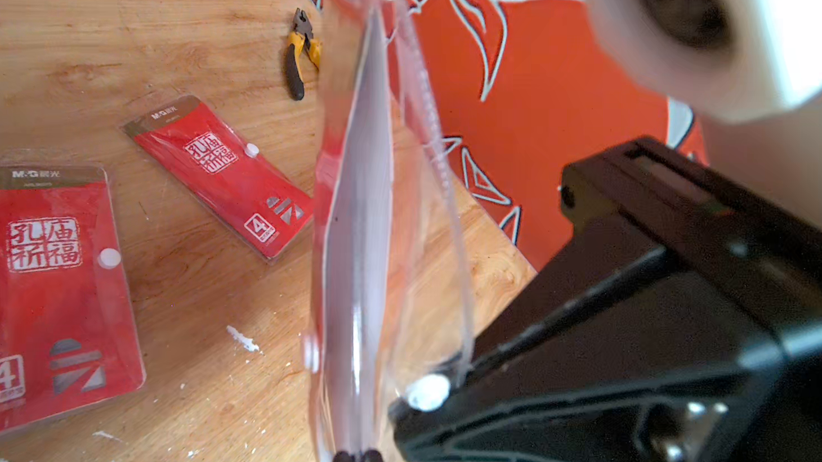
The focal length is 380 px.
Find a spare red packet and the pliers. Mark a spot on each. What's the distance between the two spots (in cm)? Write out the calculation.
Spare red packet: at (44, 302), depth ≈ 22.8 cm
Pliers: at (299, 57), depth ≈ 48.4 cm
Gap across the image ≈ 28.7 cm
Depth gap = 48.4 - 22.8 = 25.6 cm
Distance = √(gap across the image² + depth gap²) = √(28.7² + 25.6²) = 38.5 cm
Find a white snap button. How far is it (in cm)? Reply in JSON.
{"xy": [425, 393], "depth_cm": 9.8}
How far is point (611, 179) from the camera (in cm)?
11.1
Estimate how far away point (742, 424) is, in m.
0.086
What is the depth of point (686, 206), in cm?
9.6
